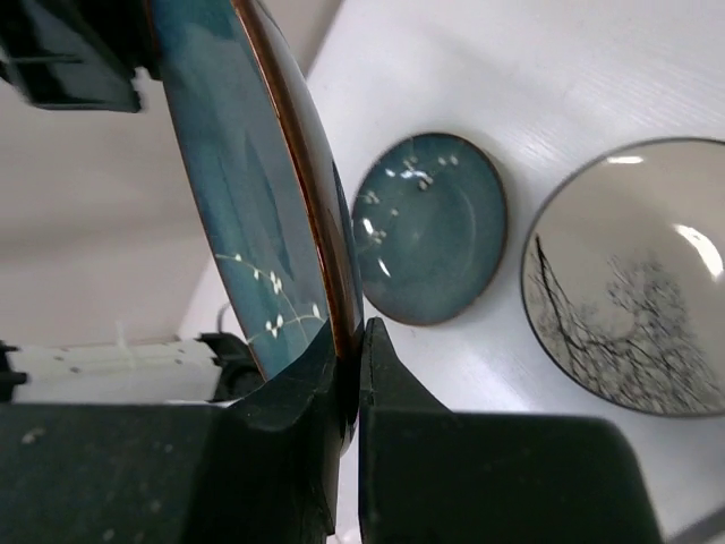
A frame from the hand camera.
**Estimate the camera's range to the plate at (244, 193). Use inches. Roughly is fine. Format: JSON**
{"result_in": 8}

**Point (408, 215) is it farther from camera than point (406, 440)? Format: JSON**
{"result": true}

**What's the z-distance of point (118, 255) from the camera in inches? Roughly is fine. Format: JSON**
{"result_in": 28}

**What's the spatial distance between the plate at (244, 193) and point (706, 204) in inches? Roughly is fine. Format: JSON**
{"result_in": 14}

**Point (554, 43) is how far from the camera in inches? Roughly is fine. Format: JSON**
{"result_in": 17}

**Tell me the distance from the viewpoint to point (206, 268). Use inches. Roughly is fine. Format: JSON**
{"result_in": 32}

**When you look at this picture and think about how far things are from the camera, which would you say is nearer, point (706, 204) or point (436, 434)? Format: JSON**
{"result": "point (436, 434)"}

